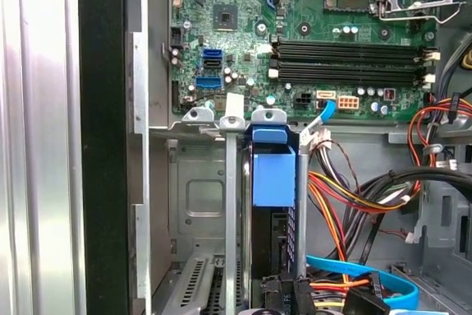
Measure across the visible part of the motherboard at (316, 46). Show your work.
Real span: about 23.6 cm
Endpoints: (170, 44), (432, 48)
Span in pixels = sqrt((432 - 170)^2 + (48 - 44)^2) = 262 px
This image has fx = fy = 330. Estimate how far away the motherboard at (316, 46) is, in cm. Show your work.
Distance from the camera = focal length * real span / span in pixels = 330 * 23.6 / 262 = 29.7 cm
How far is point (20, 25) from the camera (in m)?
0.29
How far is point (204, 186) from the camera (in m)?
0.31
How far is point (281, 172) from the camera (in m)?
0.16
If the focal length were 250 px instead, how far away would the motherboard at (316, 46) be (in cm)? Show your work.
Distance from the camera = focal length * real span / span in pixels = 250 * 23.6 / 262 = 22.5 cm
